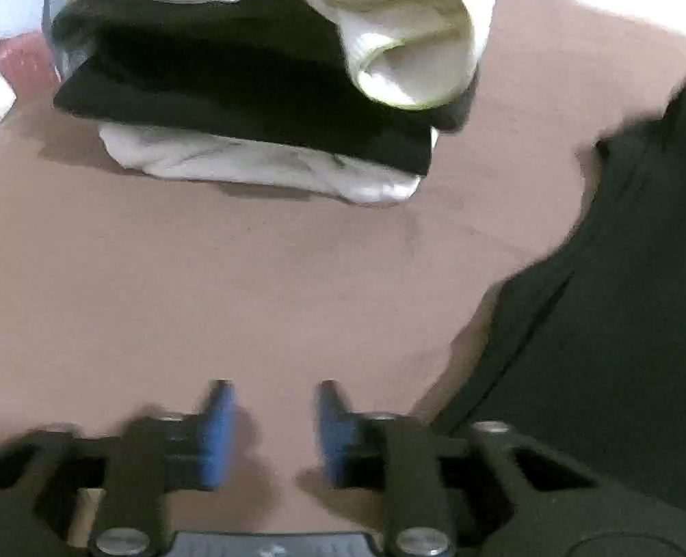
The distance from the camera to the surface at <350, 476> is 100 mm.
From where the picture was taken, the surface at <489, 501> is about 79 mm away.
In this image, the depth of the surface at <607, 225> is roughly 265 mm.
